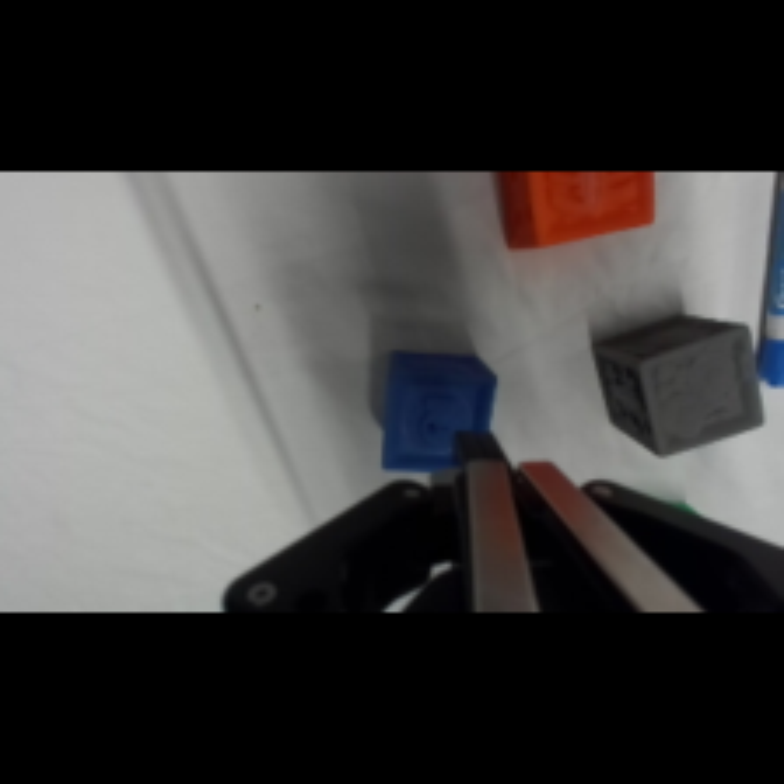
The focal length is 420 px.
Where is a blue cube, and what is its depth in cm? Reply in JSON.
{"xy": [432, 411], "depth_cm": 21.7}
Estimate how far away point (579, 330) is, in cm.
25.5
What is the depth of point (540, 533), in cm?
10.1
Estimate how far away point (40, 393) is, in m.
0.266
